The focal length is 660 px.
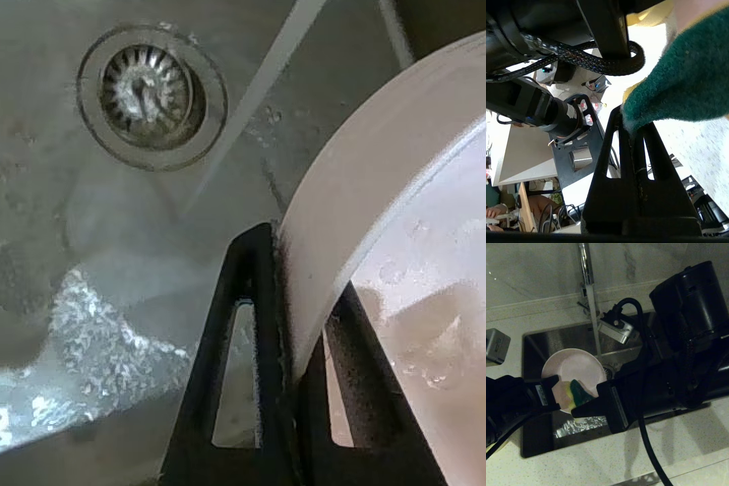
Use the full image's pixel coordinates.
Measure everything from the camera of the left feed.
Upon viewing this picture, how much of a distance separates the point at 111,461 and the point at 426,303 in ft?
1.067

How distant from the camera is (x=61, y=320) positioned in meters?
0.460

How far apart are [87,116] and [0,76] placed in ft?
0.224

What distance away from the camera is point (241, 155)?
21.09 inches

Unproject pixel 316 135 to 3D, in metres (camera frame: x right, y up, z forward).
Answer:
(0.060, 0.088, 0.560)

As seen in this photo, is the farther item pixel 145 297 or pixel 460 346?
pixel 145 297

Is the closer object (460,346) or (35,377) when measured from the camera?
(460,346)

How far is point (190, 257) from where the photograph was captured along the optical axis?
0.505 m

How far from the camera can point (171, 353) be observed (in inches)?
18.86

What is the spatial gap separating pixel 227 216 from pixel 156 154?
0.237 ft

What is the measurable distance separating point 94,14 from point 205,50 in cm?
9.1

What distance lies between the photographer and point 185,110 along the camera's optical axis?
530 millimetres

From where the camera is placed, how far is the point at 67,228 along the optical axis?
18.73 inches

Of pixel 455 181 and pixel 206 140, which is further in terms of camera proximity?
pixel 206 140

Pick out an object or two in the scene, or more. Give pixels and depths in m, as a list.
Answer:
- drain [149,98]: 0.521 m

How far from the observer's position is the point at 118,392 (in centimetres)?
46.0

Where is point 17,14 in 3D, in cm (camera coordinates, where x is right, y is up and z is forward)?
(-16.9, 17.1, 49.5)

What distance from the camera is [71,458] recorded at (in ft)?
1.439
